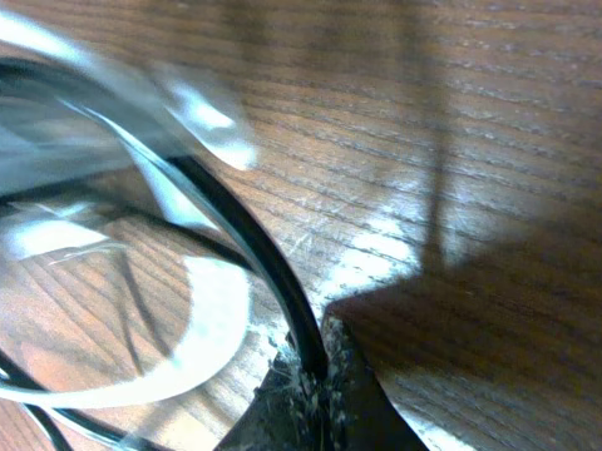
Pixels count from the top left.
<question>Tell me the distance from the camera to the spot at x=80, y=372. Report lengths in millimeters.</question>
<answer>172</answer>
<question>Camera-to-spot at x=64, y=94 range, in millimeters?</question>
<answer>137</answer>
<question>farther from camera: the spot at x=73, y=246 than the spot at x=250, y=150? (Y/N)</question>
<answer>Y.</answer>
